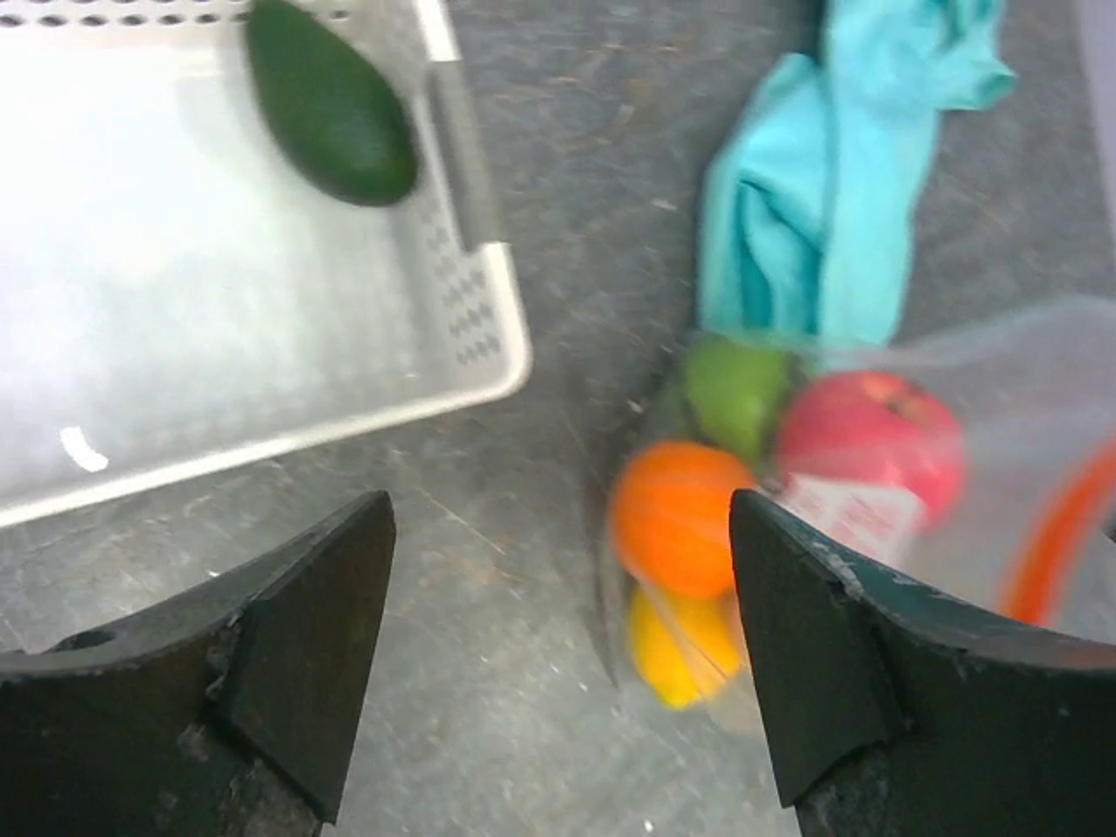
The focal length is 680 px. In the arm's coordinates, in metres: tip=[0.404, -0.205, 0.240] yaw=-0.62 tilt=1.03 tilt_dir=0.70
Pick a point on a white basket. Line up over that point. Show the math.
White basket: pixel (473, 333)
Spot straight below the gripper: (401, 494)
Gap right in the image ~ 0.025 m
Gap up in the image ~ 0.075 m
Image right, in the arm's axes = (cos(yaw), sin(yaw)) = (cos(-0.62), sin(-0.62)) = (0.814, -0.581)
Image up, in the arm's axes = (-sin(yaw), cos(yaw)) = (0.581, 0.814)
Move = gap right * image right + gap up * image up = 0.025 * (0.814, -0.581) + 0.075 * (0.581, 0.814) = (0.064, 0.047) m
New position = tip + move = (0.404, -0.205) + (0.064, 0.047) = (0.468, -0.158) m
Length of the move = sqrt(0.064**2 + 0.047**2) = 0.079 m
Already lined up (within 0.02 m)? 0.079 >= 0.02, so no
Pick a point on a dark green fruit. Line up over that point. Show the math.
Dark green fruit: pixel (328, 103)
Spot straight below the gripper: (401, 494)
Gap right in the image ~ -0.043 m
Gap up in the image ~ 0.169 m
Image right, in the arm's axes = (cos(yaw), sin(yaw)) = (cos(-0.62), sin(-0.62)) = (0.814, -0.581)
Image up, in the arm's axes = (-sin(yaw), cos(yaw)) = (0.581, 0.814)
Move = gap right * image right + gap up * image up = -0.043 * (0.814, -0.581) + 0.169 * (0.581, 0.814) = (0.063, 0.163) m
New position = tip + move = (0.404, -0.205) + (0.063, 0.163) = (0.467, -0.042) m
Length of the move = sqrt(0.063**2 + 0.163**2) = 0.175 m
Already lined up (within 0.02 m)? 0.175 >= 0.02, so no
